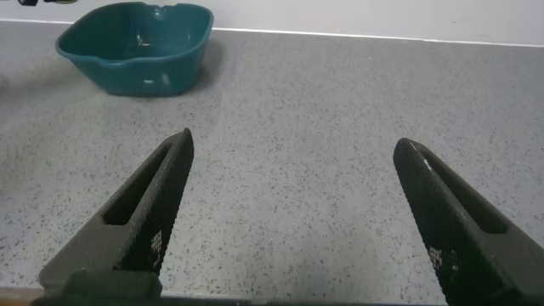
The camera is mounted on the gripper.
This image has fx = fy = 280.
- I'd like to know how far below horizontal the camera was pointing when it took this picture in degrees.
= 46
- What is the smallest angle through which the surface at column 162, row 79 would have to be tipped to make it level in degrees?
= 70
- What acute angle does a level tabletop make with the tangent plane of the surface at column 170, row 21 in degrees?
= 78
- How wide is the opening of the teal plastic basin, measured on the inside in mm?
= 211
